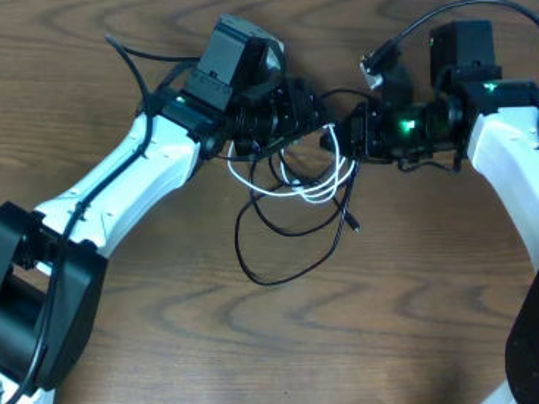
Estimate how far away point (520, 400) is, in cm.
49.7
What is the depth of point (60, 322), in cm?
47.8
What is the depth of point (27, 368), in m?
0.497
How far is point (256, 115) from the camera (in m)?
0.724
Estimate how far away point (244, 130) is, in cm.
72.3
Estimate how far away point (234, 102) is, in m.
0.706
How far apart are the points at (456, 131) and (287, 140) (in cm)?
18.7
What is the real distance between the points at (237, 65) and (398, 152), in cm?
22.8
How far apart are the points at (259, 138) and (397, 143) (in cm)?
15.1
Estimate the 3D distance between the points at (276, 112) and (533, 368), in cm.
37.4
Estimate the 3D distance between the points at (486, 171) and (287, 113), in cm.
22.4
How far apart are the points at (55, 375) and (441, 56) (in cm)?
49.7
